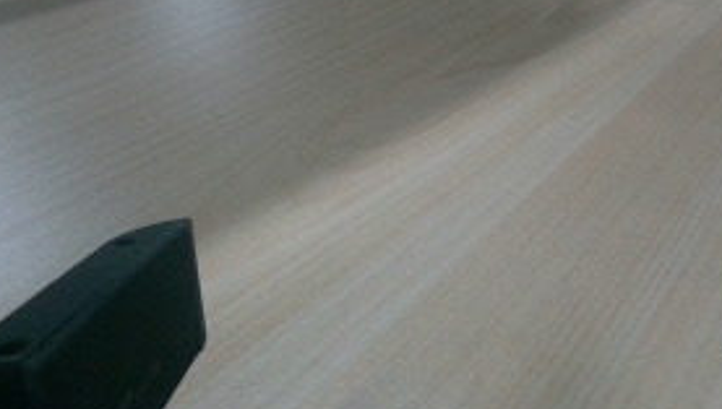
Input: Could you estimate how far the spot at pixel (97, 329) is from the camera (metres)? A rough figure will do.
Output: 0.07 m, roughly.
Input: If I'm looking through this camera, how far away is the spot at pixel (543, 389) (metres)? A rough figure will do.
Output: Around 0.15 m.
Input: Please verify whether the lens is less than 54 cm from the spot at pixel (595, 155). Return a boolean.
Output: true
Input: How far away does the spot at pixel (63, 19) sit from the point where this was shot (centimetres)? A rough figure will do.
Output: Close to 31 cm.
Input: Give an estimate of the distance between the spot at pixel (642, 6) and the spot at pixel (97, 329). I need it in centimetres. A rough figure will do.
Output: Roughly 36 cm.
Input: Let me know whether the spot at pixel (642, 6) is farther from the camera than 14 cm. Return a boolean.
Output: true
